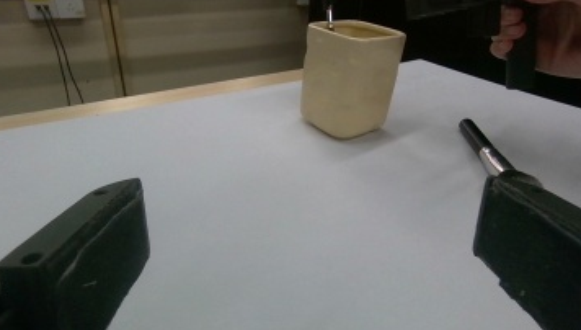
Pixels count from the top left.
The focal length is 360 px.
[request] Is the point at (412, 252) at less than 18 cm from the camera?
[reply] No
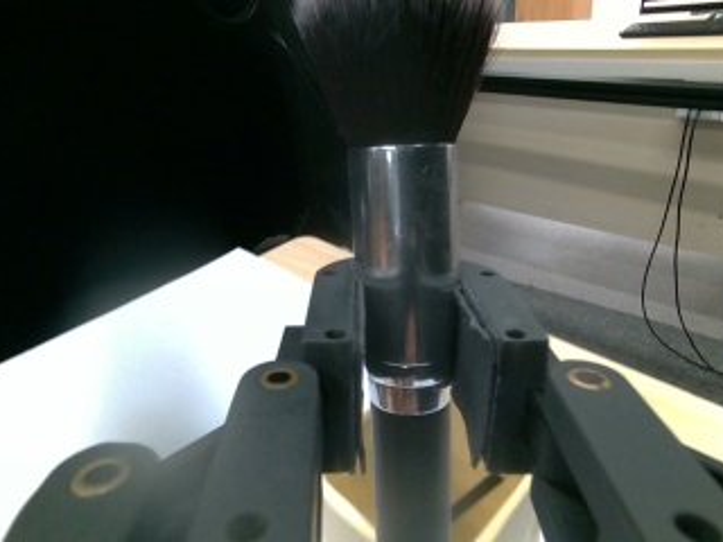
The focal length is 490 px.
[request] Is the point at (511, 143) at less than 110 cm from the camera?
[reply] No
